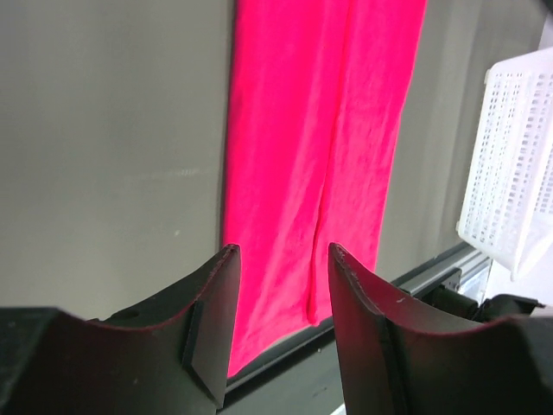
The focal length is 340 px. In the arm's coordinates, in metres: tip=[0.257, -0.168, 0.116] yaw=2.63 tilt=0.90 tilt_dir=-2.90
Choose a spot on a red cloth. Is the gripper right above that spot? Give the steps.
Red cloth: pixel (323, 67)
Going straight down, the gripper lands at: (179, 202)
Gap right in the picture ~ 0.122 m
Gap up in the picture ~ 0.089 m
Picture right, in the arm's axes = (cos(yaw), sin(yaw)) = (cos(2.63), sin(2.63)) = (-0.872, 0.490)
Picture up, in the arm's axes = (-sin(yaw), cos(yaw)) = (-0.490, -0.872)
Move = gap right * picture right + gap up * picture up = 0.122 * (-0.872, 0.490) + 0.089 * (-0.490, -0.872) = (-0.150, -0.018) m
Target = tip + move = (0.257, -0.168) + (-0.150, -0.018) = (0.107, -0.186) m
Length of the move = sqrt((-0.150)**2 + (-0.018)**2) = 0.151 m
Lined up (within 0.02 m)? 0.151 >= 0.02, so no
